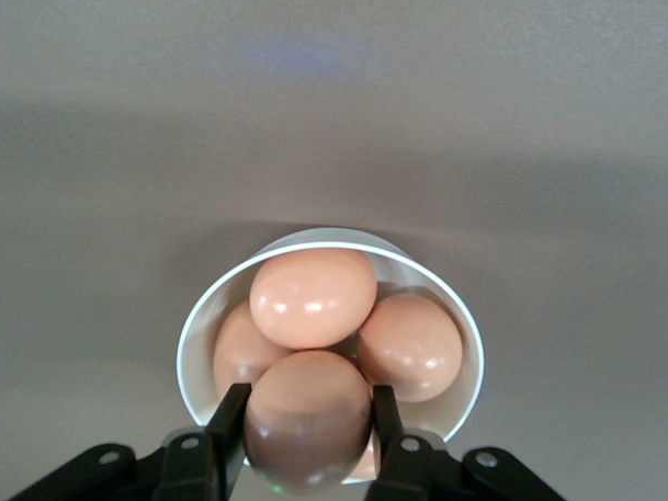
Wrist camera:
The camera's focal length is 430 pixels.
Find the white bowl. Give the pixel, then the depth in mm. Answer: x=467, y=338, 167mm
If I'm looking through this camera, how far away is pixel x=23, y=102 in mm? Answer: around 168mm
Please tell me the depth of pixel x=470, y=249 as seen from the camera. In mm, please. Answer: around 192mm
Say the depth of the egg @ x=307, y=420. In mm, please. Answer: around 128mm
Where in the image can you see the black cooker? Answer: not in the image
